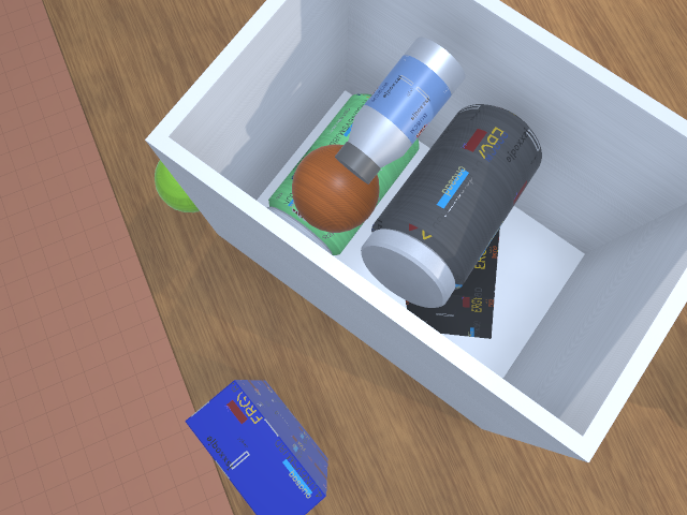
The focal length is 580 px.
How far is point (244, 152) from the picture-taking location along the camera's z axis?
45.2 cm

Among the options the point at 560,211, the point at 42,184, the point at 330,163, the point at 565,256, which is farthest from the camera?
the point at 42,184

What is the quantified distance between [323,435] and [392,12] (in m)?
0.351

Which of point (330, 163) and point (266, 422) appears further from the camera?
point (330, 163)

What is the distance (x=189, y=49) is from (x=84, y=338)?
2.431 feet

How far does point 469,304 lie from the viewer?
1.399 ft

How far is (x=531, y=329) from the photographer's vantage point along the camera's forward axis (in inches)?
21.03

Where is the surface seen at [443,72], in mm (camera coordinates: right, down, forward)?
(64, -119, 374)

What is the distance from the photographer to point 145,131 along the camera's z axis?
0.570 meters

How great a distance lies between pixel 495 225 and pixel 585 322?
0.334 ft

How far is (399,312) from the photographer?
0.317 m

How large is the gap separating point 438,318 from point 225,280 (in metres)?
0.204

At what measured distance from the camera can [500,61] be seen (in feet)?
1.284

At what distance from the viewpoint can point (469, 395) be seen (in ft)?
1.238

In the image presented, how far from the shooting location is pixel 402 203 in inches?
15.20

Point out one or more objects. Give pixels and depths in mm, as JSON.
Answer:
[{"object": "ball", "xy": [332, 192], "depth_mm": 411}, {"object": "jar", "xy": [452, 205], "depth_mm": 376}, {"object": "bottle", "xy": [400, 108], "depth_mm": 374}, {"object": "box", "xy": [262, 449], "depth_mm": 346}]

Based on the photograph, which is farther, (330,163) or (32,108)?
(32,108)

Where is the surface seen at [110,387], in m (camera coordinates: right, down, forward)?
(-0.446, 0.249, 1.112)
